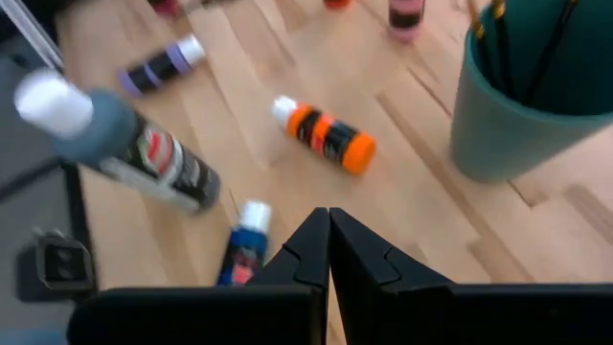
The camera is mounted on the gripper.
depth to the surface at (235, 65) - 359 millimeters.
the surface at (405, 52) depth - 312 millimeters.
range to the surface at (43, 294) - 253 millimeters.
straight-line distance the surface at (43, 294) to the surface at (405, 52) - 389 millimeters.
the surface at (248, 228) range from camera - 250 millimeters.
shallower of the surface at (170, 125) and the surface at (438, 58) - The surface at (438, 58).
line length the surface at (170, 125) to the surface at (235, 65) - 99 millimeters.
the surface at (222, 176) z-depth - 307 millimeters.
